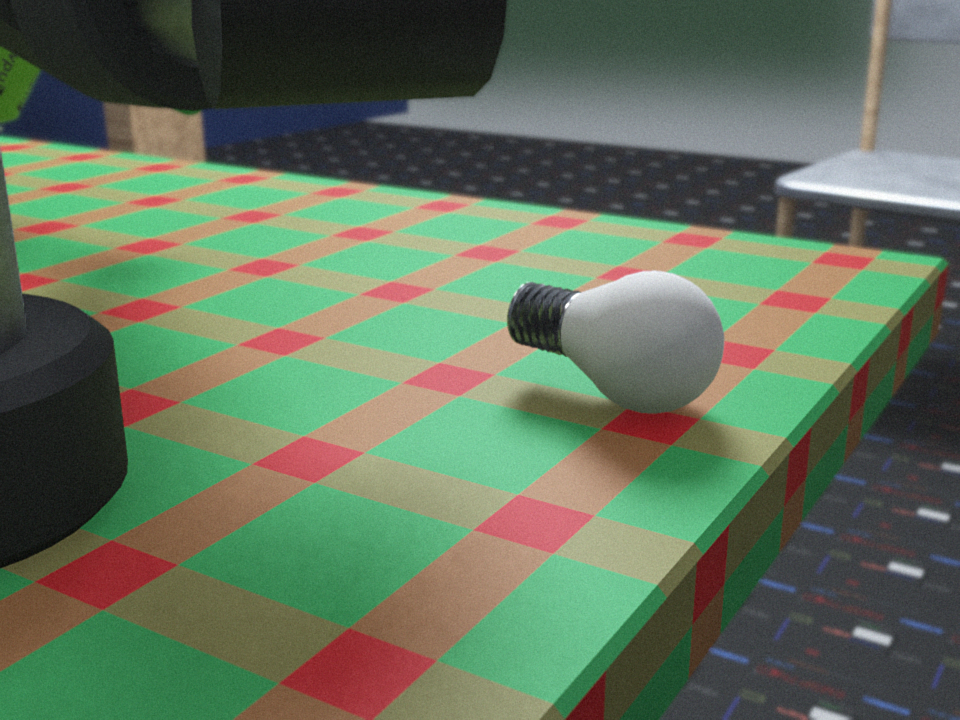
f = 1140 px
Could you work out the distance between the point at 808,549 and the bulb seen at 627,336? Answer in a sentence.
The real-world distance between the point at 808,549 and the bulb seen at 627,336 is approximately 1546 mm.

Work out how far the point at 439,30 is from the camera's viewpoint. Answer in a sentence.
Along the camera's viewing axis, the point at 439,30 is 248 mm out.

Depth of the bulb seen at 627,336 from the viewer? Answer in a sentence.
Looking through the camera, the bulb seen at 627,336 is about 257 mm away.

